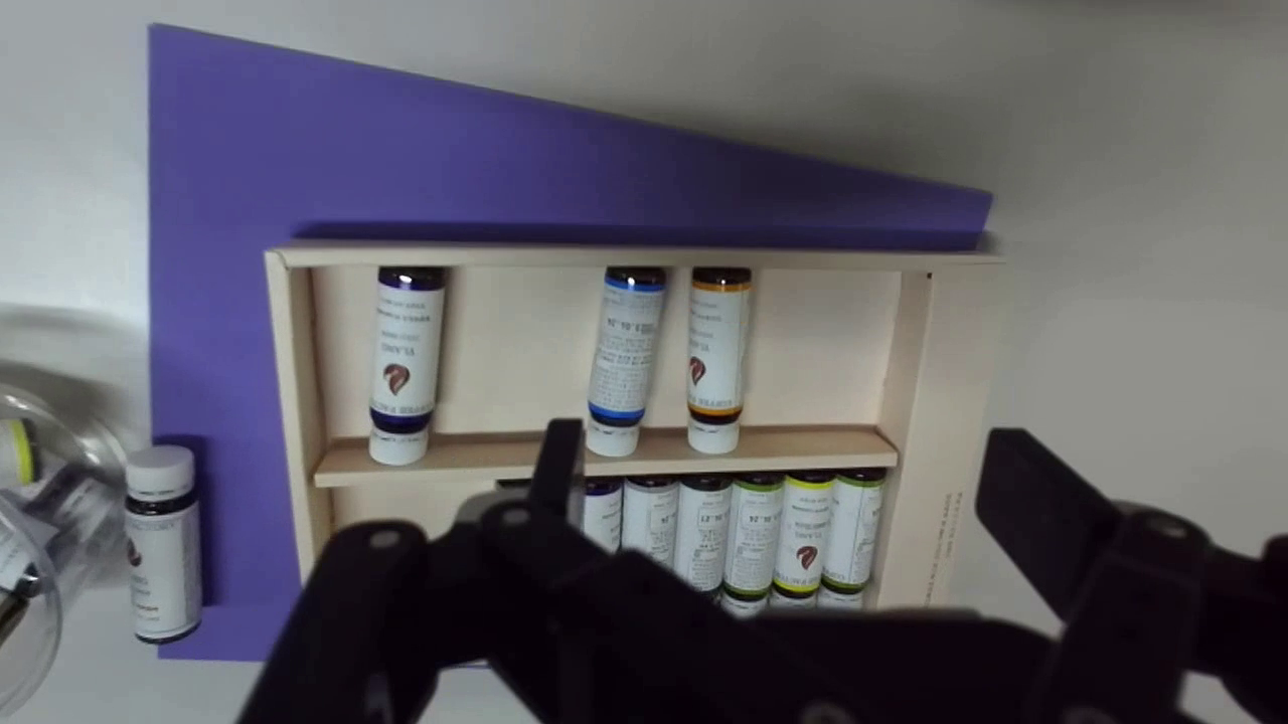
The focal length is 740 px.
If you measured the bottle at pixel 163,551 with a tape, what would you get along its longest side? Roughly is fine.

Roughly 80 millimeters

Tell me the distance between the camera and the bottle at pixel 163,551. Roughly is fine.

Roughly 283 millimeters

